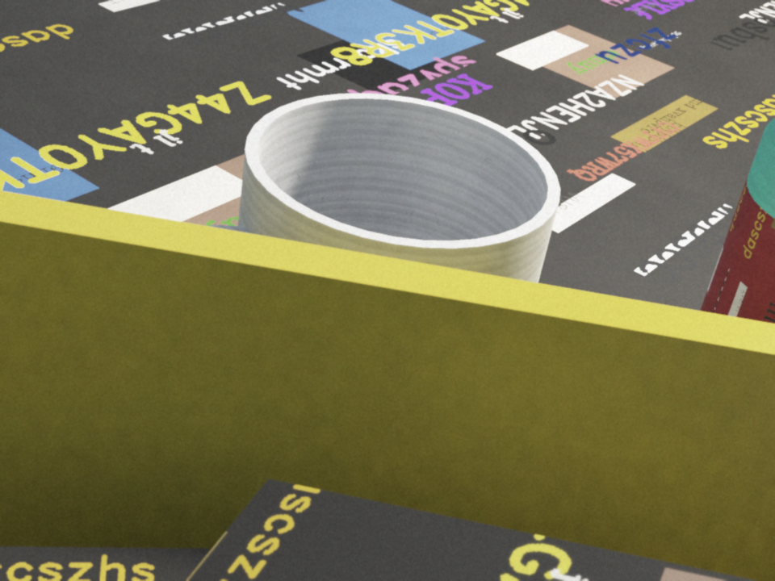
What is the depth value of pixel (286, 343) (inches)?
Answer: 9.2
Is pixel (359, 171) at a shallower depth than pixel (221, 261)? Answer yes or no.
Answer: no
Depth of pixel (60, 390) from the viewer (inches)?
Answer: 9.6
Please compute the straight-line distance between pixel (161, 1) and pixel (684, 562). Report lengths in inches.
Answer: 18.7
